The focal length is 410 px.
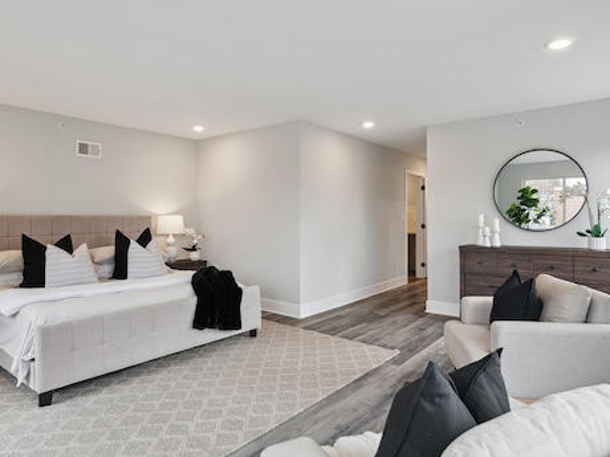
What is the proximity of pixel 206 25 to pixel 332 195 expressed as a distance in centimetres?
316

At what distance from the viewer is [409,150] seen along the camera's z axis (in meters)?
6.99

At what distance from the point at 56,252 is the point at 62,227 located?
3.59ft

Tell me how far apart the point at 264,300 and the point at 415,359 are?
2338mm

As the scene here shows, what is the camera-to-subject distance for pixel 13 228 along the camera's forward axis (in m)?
4.31

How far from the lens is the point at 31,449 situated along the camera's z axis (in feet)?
7.17

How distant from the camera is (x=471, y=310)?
10.5 ft

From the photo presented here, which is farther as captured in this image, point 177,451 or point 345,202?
point 345,202

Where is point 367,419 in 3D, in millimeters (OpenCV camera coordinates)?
(385, 1162, 2508)

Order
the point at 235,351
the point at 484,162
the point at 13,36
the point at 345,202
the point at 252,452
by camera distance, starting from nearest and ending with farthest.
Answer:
the point at 252,452 < the point at 13,36 < the point at 235,351 < the point at 484,162 < the point at 345,202

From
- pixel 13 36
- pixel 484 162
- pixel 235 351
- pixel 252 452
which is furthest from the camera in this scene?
pixel 484 162

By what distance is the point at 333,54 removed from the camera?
9.82ft

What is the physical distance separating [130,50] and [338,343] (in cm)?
306

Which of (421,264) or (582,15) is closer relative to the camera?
(582,15)

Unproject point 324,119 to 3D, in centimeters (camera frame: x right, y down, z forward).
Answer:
(24, -133, 491)

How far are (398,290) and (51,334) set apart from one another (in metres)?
5.03

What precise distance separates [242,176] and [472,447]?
5071 millimetres

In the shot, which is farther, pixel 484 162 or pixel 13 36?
pixel 484 162

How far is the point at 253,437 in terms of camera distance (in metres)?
2.30

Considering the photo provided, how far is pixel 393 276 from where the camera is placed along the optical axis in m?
6.81

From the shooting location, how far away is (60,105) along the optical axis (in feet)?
14.3

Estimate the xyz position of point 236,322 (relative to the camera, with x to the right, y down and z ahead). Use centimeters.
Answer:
(-63, 87, 379)

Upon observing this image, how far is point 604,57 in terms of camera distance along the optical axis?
9.99 feet
